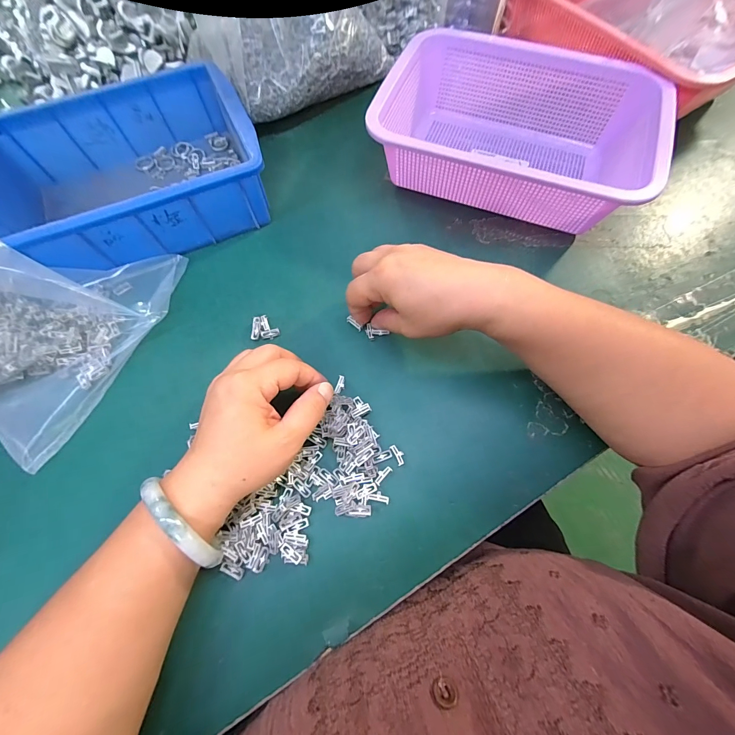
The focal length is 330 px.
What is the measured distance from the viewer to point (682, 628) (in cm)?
15.5

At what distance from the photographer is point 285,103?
0.376m

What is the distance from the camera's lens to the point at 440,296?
0.715ft

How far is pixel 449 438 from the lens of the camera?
0.267 m

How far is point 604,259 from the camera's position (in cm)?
32.9

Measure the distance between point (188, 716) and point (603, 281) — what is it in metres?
0.474

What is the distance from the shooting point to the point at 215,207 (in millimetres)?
308

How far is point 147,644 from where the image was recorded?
0.181 metres

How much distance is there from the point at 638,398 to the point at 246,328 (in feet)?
1.010

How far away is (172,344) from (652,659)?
0.378 metres

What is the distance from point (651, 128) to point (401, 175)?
232mm

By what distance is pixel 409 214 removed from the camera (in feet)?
1.166

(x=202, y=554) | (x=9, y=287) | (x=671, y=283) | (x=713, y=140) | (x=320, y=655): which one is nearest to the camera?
(x=202, y=554)

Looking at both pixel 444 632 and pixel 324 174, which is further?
pixel 324 174

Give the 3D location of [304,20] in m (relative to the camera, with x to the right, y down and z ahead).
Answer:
(-0.067, -0.371, 0.350)

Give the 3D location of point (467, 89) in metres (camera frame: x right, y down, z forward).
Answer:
(0.118, -0.327, 0.386)

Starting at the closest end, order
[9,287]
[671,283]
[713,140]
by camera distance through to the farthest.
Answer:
1. [9,287]
2. [671,283]
3. [713,140]

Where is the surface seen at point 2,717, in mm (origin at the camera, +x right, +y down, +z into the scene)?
(-167, 160, 149)

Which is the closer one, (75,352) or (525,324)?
(525,324)

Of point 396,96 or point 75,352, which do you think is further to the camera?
point 396,96

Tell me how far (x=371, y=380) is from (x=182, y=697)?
245 mm

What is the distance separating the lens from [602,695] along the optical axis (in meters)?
0.153

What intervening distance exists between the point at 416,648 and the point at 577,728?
80 mm
